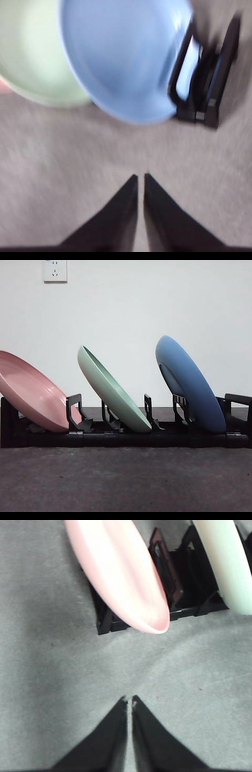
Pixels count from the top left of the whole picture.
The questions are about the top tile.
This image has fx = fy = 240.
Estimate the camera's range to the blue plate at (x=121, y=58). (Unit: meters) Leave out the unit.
0.287
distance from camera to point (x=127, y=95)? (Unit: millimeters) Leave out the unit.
288
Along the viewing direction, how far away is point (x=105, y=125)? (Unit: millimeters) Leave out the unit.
356
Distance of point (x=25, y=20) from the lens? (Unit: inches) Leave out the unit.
13.1
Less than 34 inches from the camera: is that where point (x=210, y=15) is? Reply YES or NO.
YES
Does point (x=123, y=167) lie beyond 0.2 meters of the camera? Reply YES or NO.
YES
